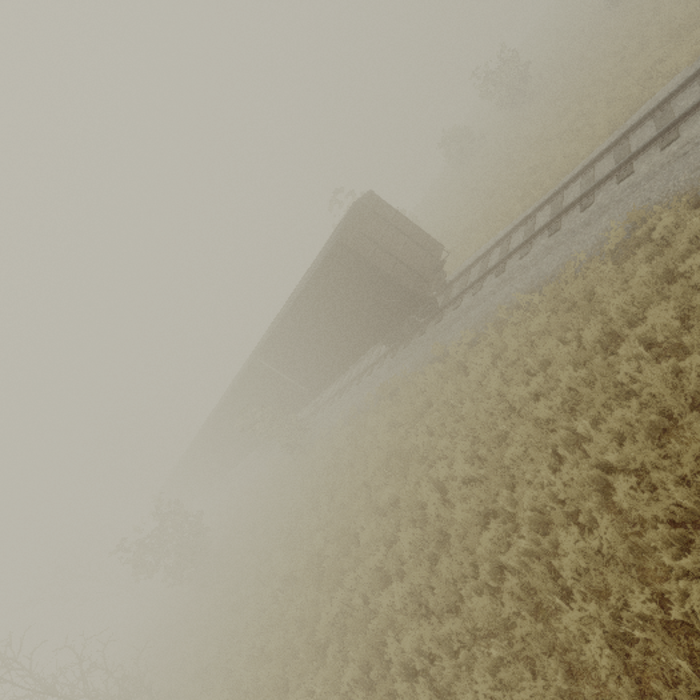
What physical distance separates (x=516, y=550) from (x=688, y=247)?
623 centimetres

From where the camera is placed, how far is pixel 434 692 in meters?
7.36

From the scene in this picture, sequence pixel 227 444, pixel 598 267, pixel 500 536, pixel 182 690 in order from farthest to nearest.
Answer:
1. pixel 227 444
2. pixel 182 690
3. pixel 598 267
4. pixel 500 536

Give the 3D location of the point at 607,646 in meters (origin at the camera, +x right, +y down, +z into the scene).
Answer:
(3.06, 3.51, 5.16)

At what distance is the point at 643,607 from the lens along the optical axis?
5.11m

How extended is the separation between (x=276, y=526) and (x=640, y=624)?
16312 mm

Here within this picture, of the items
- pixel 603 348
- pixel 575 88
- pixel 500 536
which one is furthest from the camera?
pixel 575 88

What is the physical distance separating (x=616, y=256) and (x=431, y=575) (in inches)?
316

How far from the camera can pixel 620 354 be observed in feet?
24.8

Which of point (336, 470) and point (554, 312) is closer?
point (554, 312)

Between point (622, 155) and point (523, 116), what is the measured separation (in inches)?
625

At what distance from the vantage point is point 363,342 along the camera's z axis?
57.0 ft

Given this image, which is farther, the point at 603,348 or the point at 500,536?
the point at 603,348

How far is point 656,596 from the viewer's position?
5.28m

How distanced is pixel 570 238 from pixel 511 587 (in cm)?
850

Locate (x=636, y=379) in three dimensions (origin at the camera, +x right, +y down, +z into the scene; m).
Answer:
(4.80, 0.48, 7.13)

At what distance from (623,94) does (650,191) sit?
6.88 meters

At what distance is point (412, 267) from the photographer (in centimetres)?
1524

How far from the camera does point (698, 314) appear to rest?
21.3 ft

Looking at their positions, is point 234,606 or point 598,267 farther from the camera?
point 234,606

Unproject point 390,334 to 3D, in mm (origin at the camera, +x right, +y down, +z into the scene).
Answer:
(1640, -674, 17291)
